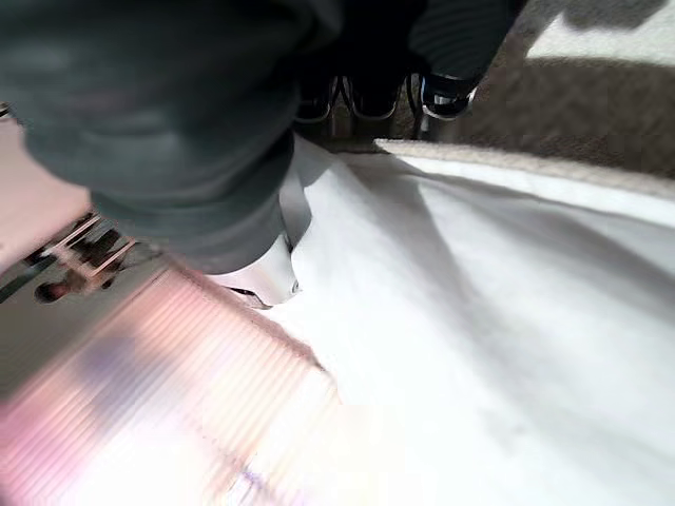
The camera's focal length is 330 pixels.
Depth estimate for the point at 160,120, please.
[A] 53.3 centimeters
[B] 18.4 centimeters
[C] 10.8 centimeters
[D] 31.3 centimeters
[C] 10.8 centimeters
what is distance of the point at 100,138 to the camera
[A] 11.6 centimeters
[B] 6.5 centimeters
[A] 11.6 centimeters
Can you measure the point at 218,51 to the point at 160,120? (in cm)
2.8 centimeters
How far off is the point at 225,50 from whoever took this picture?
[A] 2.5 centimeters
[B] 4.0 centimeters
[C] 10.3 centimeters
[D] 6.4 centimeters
[C] 10.3 centimeters
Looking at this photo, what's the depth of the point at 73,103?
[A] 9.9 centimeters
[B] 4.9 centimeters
[A] 9.9 centimeters
